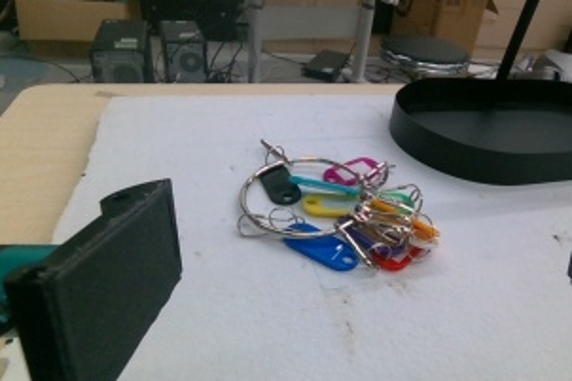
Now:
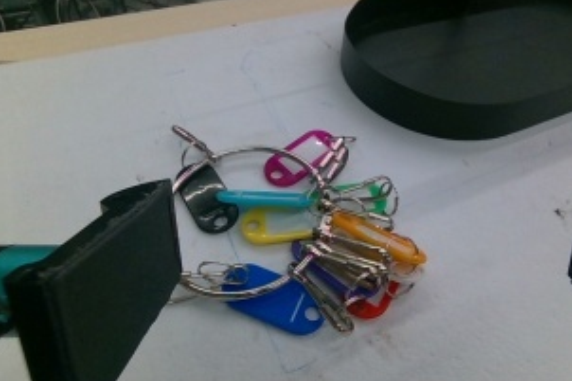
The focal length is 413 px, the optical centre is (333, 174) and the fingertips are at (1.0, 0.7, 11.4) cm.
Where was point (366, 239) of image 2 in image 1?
[395, 213]
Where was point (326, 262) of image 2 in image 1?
[363, 227]
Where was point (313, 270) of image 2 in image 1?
[353, 233]
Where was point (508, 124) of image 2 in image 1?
[521, 174]
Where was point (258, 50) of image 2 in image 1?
[327, 111]
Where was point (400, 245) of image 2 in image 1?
[420, 219]
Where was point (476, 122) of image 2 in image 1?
[495, 166]
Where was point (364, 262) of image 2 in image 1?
[392, 225]
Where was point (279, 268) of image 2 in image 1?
[328, 228]
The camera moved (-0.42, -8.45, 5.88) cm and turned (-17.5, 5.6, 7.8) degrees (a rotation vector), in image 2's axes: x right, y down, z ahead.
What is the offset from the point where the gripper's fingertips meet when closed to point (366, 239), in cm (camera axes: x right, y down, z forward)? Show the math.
Match in image 1: (395, 213)
Lens distortion: small
Without the rotation = (395, 213) rotated by (17.5, -5.6, -7.8) degrees = (351, 80)
Shift in y = 80 − 239 = -159 px
Pixels from centre = 80 − 174 = -94 px
Depth = (focal length × move down − pixels from centre × move ahead) ÷ shift = (413 × (-8.45) − (-94) × 5.88) ÷ (-159) = (-3489.85 − (-552.72)) ÷ (-159) = -2937.13 ÷ (-159) = 18.5 cm
Right of the camera = (x − centre x) × depth ÷ focal length = (366 − 333) × 18.5 ÷ 413 = 1.5 cm
Down from the camera = (y − centre y) × depth ÷ focal length = (239 − 174) × 18.5 ÷ 413 = 2.9 cm
From the fingertips = (right, down, depth) − fingertips = (1.5, 2.9, 18.5) − (1.0, 0.7, 11.4) = (0.5, 2.2, 7.1) cm
Between the fingers? no
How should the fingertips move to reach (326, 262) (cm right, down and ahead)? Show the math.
Match in image 1: (363, 227)
Lens distortion: small
Without the rotation = (363, 227) rotated by (17.5, -5.6, -7.8) degrees = (321, 98)
Shift in y = 98 − 262 = -164 px
Pixels from centre = 98 − 174 = -76 px
Depth = (focal length × move down − pixels from centre × move ahead) ÷ shift = (413 × (-8.45) − (-76) × 5.88) ÷ (-164) = (-3489.85 − (-446.88)) ÷ (-164) = -3042.97 ÷ (-164) = 18.6 cm
Right of the camera = (x − centre x) × depth ÷ focal length = (326 − 333) × 18.6 ÷ 413 = -0.3 cm
Down from the camera = (y − centre y) × depth ÷ focal length = (262 − 174) × 18.6 ÷ 413 = 4.0 cm
From the fingertips = (right, down, depth) − fingertips = (-0.3, 4.0, 18.6) − (1.0, 0.7, 11.4) = (-1.3, 3.3, 7.2) cm
Between the fingers? no
